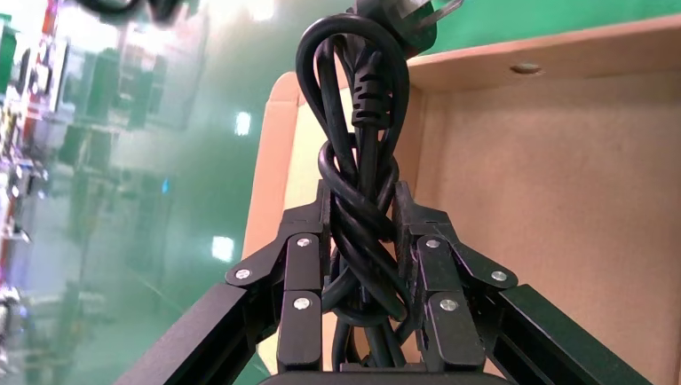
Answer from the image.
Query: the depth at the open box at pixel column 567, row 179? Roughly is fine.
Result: ~241 mm.
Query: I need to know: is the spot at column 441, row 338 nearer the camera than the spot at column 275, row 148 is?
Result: Yes.
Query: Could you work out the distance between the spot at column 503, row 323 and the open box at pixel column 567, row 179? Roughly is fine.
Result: ~176 mm.
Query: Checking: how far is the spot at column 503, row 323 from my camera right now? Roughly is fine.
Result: ~102 mm.
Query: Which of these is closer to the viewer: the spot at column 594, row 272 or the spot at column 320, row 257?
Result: The spot at column 320, row 257.
